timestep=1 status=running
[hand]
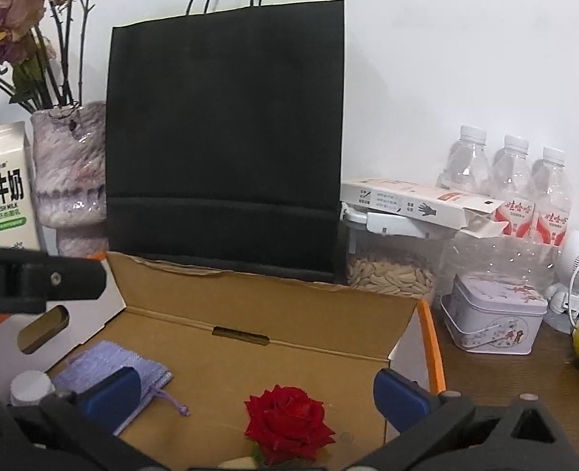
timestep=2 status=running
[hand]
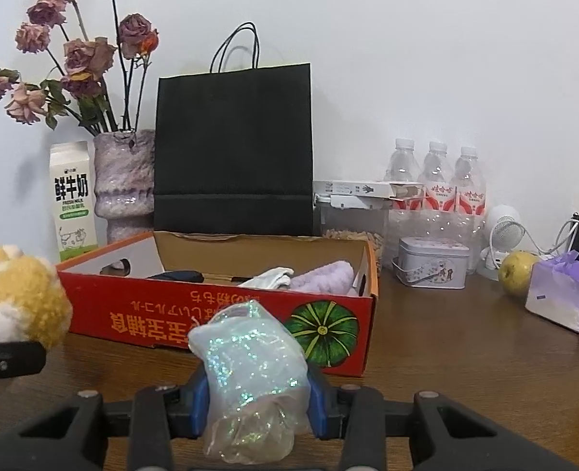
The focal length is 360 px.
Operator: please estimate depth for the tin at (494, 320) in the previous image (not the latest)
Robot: 31.4 centimeters
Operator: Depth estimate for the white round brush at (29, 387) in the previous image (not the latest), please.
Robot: 20.1 centimeters
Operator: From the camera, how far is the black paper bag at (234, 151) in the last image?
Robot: 52.7 centimeters
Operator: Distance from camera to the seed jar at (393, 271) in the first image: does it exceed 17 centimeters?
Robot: yep
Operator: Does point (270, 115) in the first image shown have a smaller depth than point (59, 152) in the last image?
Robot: yep
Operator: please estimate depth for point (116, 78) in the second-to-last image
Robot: 32.7 centimeters
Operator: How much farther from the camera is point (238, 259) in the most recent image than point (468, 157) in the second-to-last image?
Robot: 13.0 centimeters
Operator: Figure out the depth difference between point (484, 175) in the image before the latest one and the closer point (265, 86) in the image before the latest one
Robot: 8.1 centimeters
